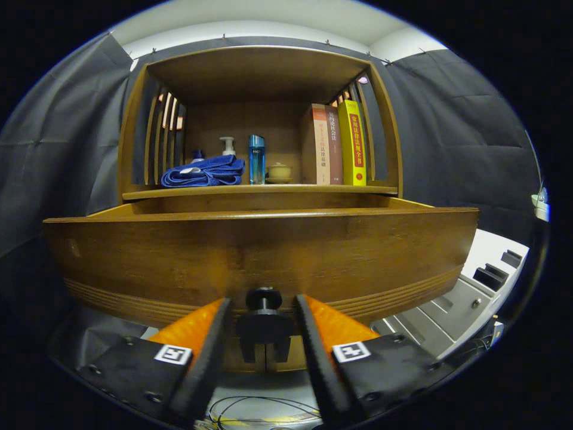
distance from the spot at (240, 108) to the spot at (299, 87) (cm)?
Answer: I get 24.1 cm.
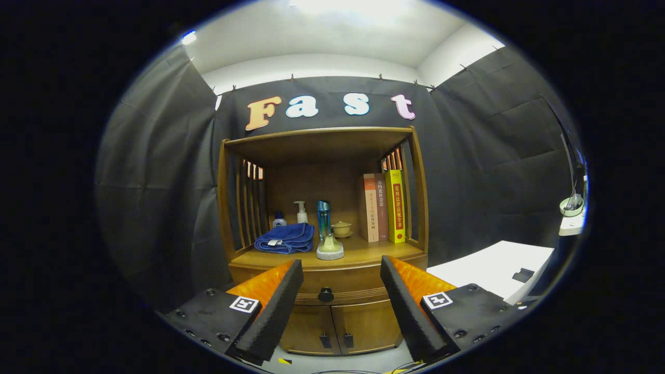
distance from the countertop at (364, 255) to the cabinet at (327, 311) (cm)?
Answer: I get 21.8 cm.
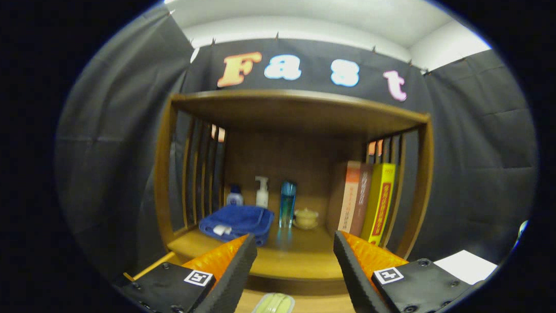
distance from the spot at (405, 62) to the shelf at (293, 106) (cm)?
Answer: I get 145.8 cm.
